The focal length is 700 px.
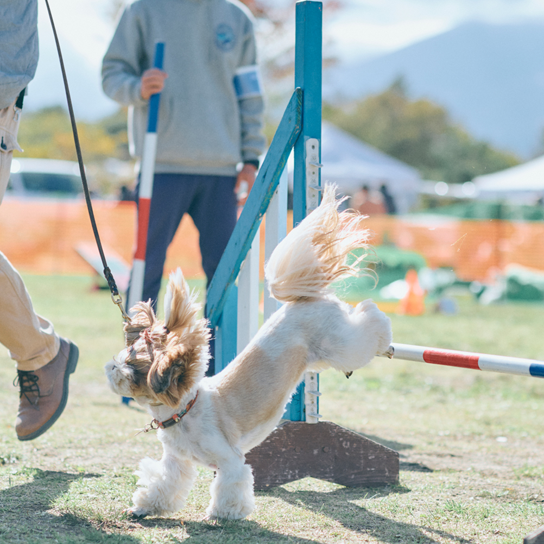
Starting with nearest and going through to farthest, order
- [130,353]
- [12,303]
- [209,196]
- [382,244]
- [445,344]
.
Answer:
[130,353], [12,303], [209,196], [445,344], [382,244]

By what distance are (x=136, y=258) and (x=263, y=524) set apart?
203cm

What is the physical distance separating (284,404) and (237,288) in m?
0.76

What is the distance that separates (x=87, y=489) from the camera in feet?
9.20

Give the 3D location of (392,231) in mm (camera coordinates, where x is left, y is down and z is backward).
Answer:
(-2459, -838, -14241)

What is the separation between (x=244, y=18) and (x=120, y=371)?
2689 millimetres

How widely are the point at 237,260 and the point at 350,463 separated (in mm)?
1025

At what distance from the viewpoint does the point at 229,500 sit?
2403mm

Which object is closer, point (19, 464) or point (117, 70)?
point (19, 464)

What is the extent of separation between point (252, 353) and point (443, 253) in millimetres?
12000

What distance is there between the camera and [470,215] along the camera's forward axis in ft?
54.1

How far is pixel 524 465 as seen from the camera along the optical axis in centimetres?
347

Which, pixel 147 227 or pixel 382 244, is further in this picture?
pixel 382 244

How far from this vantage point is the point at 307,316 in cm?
250

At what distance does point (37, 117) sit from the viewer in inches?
2623

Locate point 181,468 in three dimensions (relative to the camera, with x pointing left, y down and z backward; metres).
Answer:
(0.33, 0.71, -2.52)

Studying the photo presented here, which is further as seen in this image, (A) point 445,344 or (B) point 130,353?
(A) point 445,344

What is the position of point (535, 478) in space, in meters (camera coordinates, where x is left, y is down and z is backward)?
(-1.23, 0.96, -3.24)

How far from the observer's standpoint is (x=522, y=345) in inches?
298

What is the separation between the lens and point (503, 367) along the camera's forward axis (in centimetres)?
243

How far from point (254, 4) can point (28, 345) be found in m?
19.0

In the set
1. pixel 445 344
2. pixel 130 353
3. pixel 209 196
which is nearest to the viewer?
pixel 130 353

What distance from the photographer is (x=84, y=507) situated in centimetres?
257
